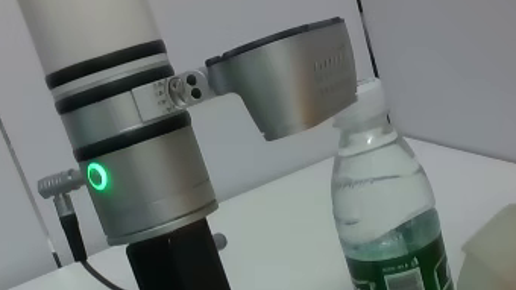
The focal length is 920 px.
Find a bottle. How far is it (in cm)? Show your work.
Position in the image: (384, 205)
Edge pixels: (340, 239), (436, 215)
Apparent span = √((436 − 340)² + (239 − 215)²) = 99 px
Real span ≈ 5.7 cm
Depth = focal length × real span ÷ apparent span = 920 × 5.7 ÷ 99 = 53.0 cm
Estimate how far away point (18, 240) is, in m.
0.958
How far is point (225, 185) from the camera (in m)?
1.017
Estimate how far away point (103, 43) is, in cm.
38.2
